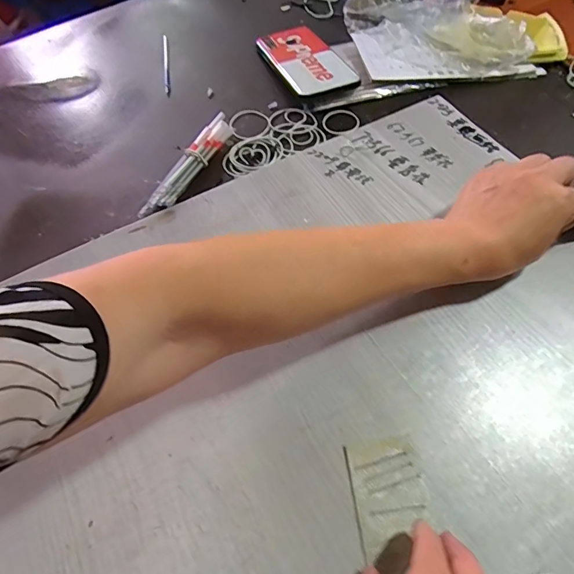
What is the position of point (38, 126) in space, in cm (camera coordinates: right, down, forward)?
(-27.7, -17.8, 49.9)

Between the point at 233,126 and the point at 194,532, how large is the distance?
390 millimetres

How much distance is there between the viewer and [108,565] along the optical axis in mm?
279

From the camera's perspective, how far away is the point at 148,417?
325 millimetres

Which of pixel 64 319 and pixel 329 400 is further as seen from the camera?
pixel 329 400

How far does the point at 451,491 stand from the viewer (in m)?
0.297

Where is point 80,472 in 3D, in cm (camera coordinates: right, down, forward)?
(-14.2, 12.8, 30.8)

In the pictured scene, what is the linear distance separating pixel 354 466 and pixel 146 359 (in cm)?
16.2

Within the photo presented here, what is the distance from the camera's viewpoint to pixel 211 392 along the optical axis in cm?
33.4

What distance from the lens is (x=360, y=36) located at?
1.796 ft

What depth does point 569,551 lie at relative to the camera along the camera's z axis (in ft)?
0.911

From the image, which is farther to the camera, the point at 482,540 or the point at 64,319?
the point at 482,540

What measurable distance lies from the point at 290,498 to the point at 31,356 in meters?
0.192

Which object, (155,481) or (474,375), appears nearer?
(155,481)

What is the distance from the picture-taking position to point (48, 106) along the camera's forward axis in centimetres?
52.4

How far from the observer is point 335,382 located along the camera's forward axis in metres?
0.337

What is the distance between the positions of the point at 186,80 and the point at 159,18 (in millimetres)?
129

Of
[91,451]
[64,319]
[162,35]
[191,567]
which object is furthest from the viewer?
[162,35]

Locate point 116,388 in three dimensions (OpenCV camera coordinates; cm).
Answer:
(-8.6, 5.1, 22.7)

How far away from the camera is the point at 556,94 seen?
1.670 feet

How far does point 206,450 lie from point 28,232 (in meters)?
0.278

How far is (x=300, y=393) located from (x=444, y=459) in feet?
0.358

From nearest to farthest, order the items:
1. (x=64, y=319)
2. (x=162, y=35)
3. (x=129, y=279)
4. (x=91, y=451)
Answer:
(x=64, y=319) → (x=129, y=279) → (x=91, y=451) → (x=162, y=35)
